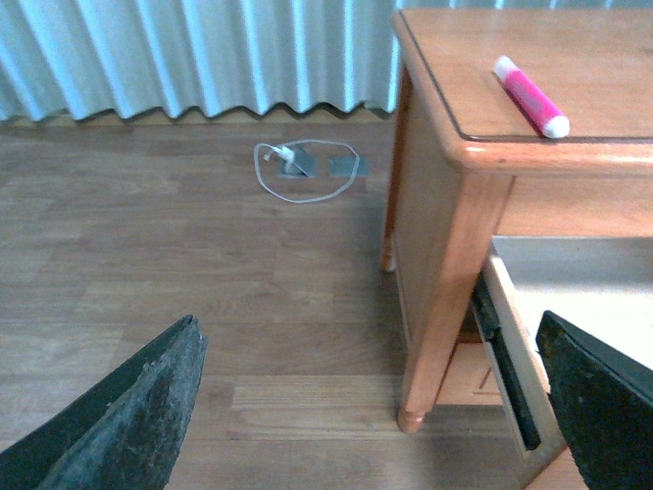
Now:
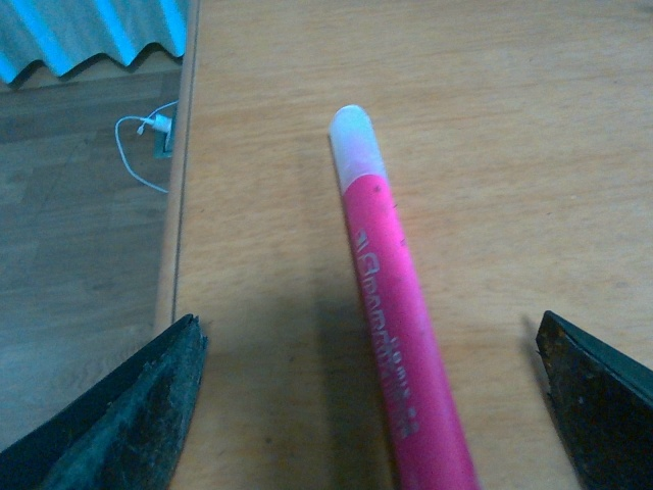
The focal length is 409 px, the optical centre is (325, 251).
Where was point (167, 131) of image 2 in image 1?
[289, 159]
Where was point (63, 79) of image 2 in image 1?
[211, 120]
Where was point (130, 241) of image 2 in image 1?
[255, 227]
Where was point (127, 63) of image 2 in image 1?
[261, 113]
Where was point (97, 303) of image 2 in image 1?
[229, 264]
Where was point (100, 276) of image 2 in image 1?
[232, 247]
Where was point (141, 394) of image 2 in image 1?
on the gripper
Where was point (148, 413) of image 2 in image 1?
on the gripper
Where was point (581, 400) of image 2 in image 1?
on the gripper
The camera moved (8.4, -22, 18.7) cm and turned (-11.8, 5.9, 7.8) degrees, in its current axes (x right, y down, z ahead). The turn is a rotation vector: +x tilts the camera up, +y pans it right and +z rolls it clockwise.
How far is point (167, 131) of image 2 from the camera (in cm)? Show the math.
Match in image 1: (289, 159)
Lens distortion: small
Without the rotation = (289, 159) rotated by (11.8, -5.9, -7.8) degrees = (222, 72)
Parallax in y = 72 − 131 = -59 px
Pixels from centre = 72 − 251 = -179 px
Depth = (focal length × move down − pixels from centre × move ahead) / parallax = (409 × (-22) − (-179) × 18.7) / (-59) = (-8998 − (-3347.3)) / (-59) = -5650.7 / (-59) = 95.8 cm
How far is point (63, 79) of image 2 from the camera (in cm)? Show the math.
Match in image 1: (211, 120)
Lens distortion: small
Without the rotation = (211, 120) rotated by (11.8, -5.9, -7.8) degrees = (126, 35)
Parallax in x = 126 − 63 = 63 px
Pixels from centre = 126 − 325 = -199 px
Depth = (focal length × move right − pixels from centre × move ahead) / parallax = (409 × 8.4 − (-199) × 18.7) / 63 = (3435.6 − (-3721.3)) / 63 = 7156.9 / 63 = 113.6 cm
